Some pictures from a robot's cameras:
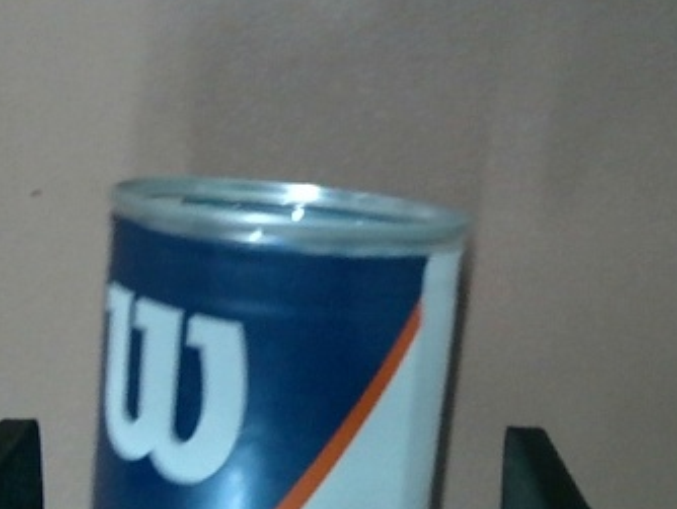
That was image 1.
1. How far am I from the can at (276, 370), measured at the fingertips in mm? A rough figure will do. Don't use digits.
forty millimetres
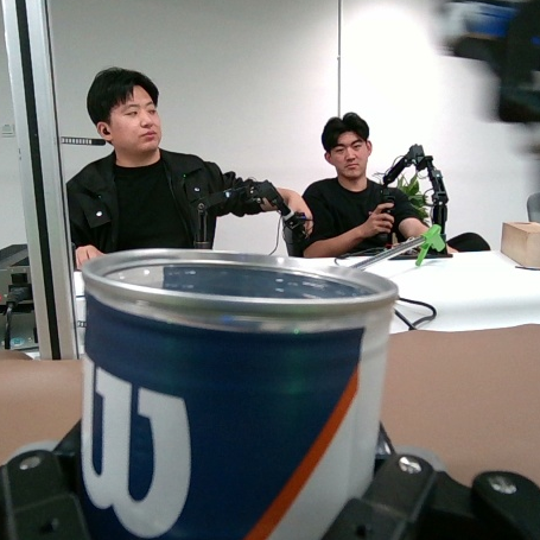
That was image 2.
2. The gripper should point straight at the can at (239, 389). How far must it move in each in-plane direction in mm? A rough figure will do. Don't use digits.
six millimetres right, then forty-six millimetres up
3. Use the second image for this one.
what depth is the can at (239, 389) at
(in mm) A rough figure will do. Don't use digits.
eighty-five millimetres
